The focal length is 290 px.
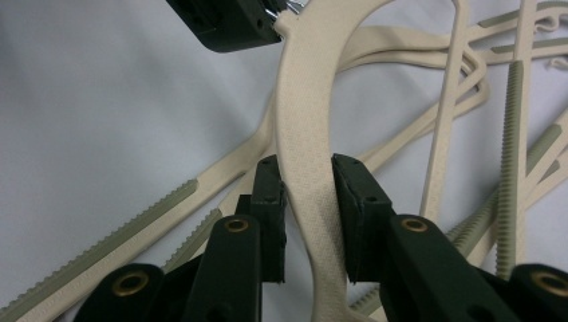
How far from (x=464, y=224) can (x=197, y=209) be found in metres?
0.12

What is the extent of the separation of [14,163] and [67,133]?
2.1 cm

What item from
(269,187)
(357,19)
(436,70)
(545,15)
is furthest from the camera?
(545,15)

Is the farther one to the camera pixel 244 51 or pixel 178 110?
pixel 244 51

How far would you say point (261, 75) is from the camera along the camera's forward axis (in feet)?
0.50

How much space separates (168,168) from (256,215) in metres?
0.07

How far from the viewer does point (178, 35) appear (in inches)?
6.07

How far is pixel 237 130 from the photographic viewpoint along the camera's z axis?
0.14m

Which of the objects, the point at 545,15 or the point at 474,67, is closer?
the point at 474,67

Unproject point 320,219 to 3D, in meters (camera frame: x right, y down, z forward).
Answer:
(0.010, 0.015, 0.077)

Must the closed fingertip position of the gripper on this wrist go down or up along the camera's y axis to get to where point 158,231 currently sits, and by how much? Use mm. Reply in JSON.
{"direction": "down", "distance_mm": 20}

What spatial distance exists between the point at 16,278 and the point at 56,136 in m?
0.06

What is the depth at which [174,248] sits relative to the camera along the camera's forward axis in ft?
0.36

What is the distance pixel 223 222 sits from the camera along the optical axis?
0.06m

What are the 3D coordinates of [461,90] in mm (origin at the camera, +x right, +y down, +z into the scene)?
(102, -40, 166)

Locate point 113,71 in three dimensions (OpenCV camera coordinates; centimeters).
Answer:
(-8.1, -4.2, 13.8)

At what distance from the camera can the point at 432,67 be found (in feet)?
0.58

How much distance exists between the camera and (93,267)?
0.10 m

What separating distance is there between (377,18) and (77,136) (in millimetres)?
181

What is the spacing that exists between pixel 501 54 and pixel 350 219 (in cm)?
19.3

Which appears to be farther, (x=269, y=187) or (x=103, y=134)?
(x=103, y=134)

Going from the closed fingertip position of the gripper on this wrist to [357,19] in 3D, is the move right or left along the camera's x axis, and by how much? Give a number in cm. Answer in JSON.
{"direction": "right", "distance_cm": 1.7}

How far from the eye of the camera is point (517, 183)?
124 millimetres

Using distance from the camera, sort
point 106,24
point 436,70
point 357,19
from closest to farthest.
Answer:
point 357,19 → point 106,24 → point 436,70

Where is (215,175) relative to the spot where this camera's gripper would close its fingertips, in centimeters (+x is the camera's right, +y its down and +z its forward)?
(-3.8, 0.0, 1.1)

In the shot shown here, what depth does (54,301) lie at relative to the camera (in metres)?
0.10

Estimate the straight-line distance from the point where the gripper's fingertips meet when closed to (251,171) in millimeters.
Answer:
27
